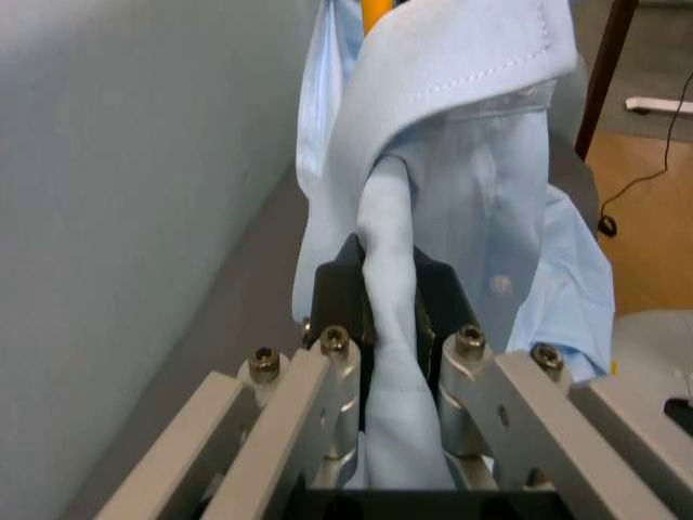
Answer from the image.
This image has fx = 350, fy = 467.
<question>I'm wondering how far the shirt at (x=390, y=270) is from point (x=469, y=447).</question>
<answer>roughly 43 mm</answer>
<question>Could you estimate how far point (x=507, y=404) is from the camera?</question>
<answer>roughly 78 mm</answer>
